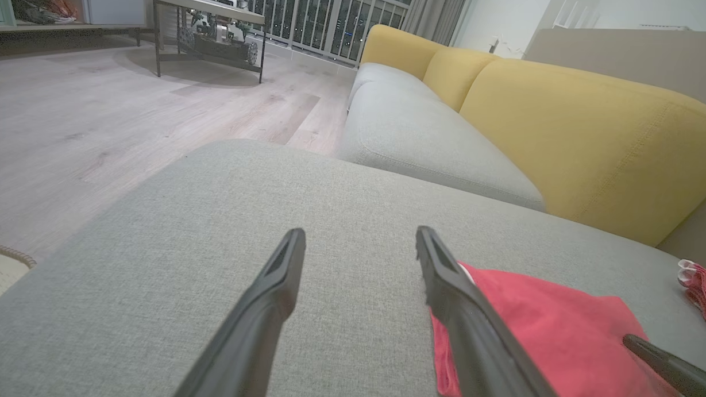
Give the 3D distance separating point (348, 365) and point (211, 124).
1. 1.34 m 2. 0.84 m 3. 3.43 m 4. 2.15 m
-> 1. 1.34 m
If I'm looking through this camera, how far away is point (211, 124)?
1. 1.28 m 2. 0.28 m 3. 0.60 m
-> 1. 1.28 m
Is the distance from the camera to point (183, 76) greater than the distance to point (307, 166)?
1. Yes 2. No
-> 1. Yes
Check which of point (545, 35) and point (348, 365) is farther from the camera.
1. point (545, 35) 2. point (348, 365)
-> 1. point (545, 35)
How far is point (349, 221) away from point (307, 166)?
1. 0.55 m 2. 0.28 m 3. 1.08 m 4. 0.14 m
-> 4. 0.14 m
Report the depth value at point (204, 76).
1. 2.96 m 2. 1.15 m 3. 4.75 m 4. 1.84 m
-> 4. 1.84 m
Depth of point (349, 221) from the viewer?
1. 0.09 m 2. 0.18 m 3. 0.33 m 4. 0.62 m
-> 3. 0.33 m
